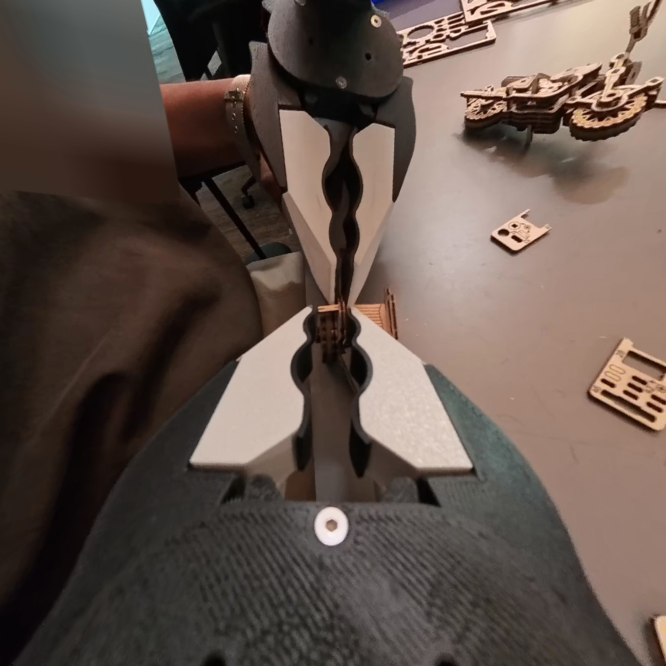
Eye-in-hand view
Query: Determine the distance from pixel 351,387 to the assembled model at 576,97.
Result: 24.3 centimetres or so.
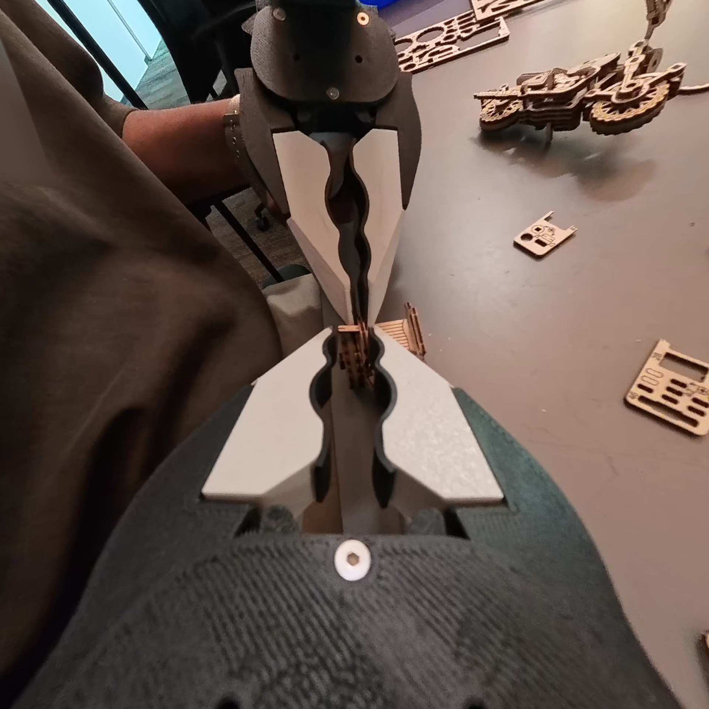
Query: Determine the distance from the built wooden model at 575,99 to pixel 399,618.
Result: 29.1 centimetres or so.
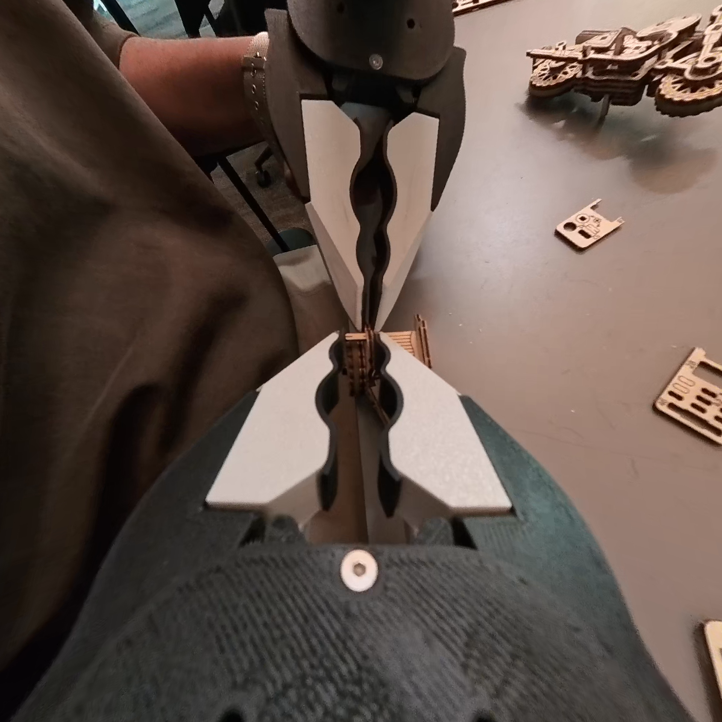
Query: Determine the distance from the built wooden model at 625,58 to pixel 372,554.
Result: 28.6 centimetres or so.
